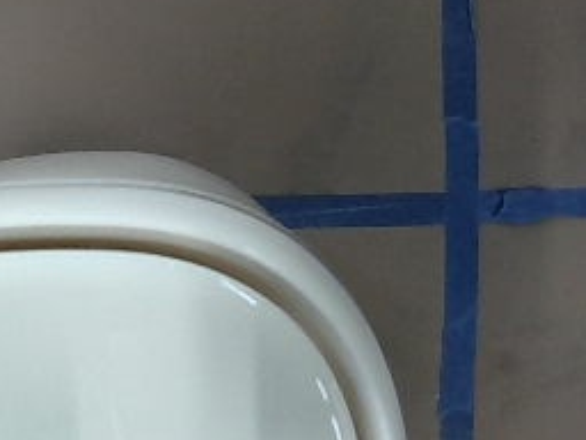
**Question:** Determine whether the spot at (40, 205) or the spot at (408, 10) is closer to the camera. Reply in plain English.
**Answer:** The spot at (40, 205) is closer.

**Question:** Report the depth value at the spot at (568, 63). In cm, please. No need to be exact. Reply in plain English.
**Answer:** Its depth is about 32 centimetres.

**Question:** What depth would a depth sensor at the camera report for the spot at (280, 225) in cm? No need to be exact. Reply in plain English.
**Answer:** Around 31 centimetres.

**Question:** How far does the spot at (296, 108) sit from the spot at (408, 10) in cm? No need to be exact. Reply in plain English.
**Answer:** About 4 centimetres apart.

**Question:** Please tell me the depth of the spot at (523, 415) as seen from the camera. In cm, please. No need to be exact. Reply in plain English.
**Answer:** 33 centimetres or so.

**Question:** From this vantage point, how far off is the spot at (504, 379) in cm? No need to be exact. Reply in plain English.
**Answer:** I'd say 33 centimetres.

